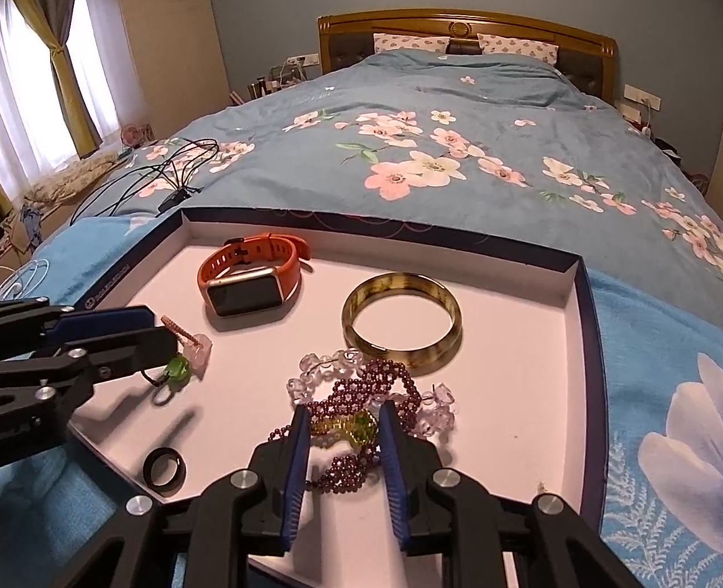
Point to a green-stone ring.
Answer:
(176,371)

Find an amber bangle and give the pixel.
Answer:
(401,320)

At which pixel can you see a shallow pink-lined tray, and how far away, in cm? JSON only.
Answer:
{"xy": [521, 368], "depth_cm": 15.4}

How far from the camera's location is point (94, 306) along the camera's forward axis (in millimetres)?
190

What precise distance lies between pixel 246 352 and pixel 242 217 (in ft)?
0.376

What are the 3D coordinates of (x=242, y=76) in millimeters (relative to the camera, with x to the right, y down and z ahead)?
(-919, -1788, 2282)

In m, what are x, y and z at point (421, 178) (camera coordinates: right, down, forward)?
(0.081, -0.155, 0.442)

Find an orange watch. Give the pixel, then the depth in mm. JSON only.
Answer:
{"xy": [251, 278], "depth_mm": 184}

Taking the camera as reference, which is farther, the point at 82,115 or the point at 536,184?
the point at 82,115

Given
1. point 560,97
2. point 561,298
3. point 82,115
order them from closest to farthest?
point 561,298 < point 560,97 < point 82,115

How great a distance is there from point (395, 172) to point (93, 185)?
208.6cm

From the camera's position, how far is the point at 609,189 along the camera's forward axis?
0.532 m

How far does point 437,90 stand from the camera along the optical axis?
3.363 feet

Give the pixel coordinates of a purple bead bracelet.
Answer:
(375, 391)

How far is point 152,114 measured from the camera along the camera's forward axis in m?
1.858

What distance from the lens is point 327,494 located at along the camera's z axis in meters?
0.118

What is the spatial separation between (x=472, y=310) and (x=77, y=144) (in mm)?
2665

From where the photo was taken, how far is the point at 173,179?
0.711m

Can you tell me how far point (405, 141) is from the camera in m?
0.540

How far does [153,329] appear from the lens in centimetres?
12.9

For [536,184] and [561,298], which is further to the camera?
[536,184]

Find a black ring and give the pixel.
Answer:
[164, 467]

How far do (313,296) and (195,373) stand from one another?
8.1 cm
